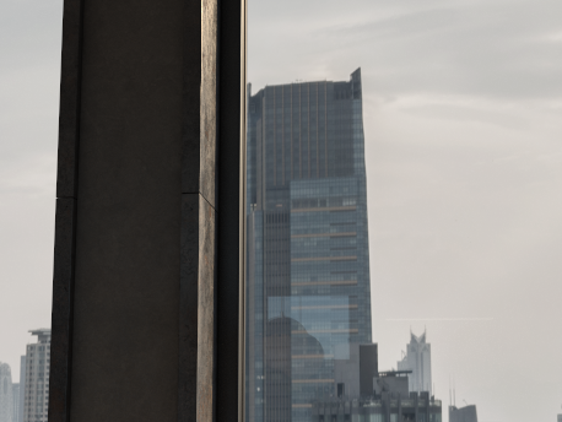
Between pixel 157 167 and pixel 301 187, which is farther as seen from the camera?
pixel 301 187

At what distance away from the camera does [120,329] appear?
2.71m

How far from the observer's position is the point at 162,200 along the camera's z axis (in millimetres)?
2762

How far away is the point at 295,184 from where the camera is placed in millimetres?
3003

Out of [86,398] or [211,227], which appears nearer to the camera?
[86,398]

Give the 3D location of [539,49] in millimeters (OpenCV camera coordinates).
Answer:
(680, -427, 2996)

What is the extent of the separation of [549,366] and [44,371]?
135 cm

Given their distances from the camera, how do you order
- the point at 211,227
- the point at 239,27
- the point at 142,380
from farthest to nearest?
the point at 239,27 → the point at 211,227 → the point at 142,380

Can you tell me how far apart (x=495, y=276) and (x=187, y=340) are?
827 mm

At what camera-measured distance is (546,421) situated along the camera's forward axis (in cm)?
279

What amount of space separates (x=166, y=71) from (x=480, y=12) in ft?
2.87

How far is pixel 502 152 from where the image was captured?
116 inches

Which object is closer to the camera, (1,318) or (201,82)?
(201,82)

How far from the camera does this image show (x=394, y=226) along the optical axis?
2.94 m

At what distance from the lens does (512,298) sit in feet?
9.40

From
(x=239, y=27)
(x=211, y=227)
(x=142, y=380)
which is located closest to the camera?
(x=142, y=380)

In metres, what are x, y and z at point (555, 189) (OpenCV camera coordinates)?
(0.70, -0.05, 2.91)

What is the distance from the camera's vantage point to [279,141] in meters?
3.03

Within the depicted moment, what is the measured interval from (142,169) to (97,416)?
64 cm

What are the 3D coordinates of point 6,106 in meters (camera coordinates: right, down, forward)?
(-0.81, -0.31, 3.17)

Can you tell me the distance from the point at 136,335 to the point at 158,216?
309 mm

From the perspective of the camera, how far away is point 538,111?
117 inches

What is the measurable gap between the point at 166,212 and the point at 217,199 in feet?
0.80
